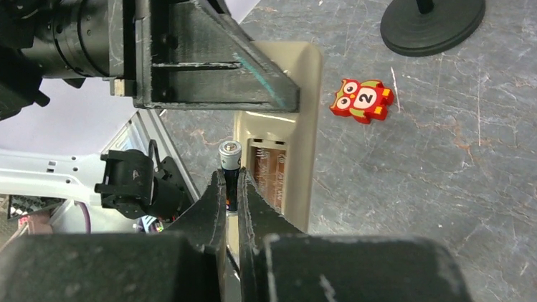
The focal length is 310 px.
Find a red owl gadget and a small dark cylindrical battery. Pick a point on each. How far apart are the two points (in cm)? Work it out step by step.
Red owl gadget: at (363, 99), depth ≈ 39.3 cm
Small dark cylindrical battery: at (230, 148), depth ≈ 13.7 cm
Gap in the image plane ≈ 17.4 cm
Depth gap = 39.3 − 13.7 = 25.6 cm
Distance = √(gap in the image plane² + depth gap²) = √(17.4² + 25.6²) = 31.0 cm
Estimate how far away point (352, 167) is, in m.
0.385
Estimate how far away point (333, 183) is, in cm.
39.1
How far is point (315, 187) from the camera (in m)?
0.404
